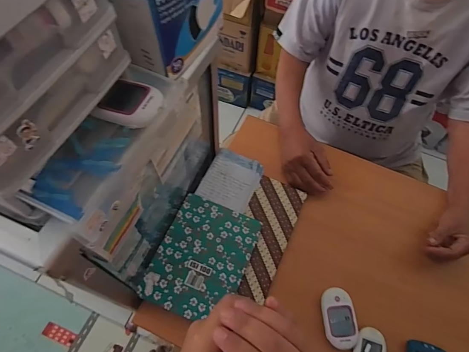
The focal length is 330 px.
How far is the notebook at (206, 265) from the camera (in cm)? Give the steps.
Edge pixels: (223, 206), (175, 314)
Real size ≈ 21.3 cm
Apparent size = √((223 − 175)² + (314 − 206)²) = 118 px
Distance from the camera = focal length × real size ÷ apparent size = 330 × 21.3 ÷ 118 = 59.6 cm
